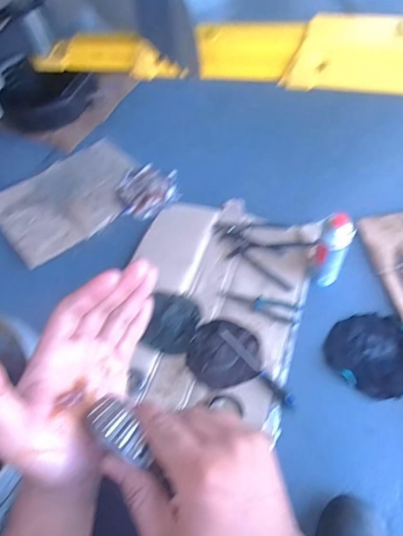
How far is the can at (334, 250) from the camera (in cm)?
85.8
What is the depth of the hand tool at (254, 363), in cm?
83.0
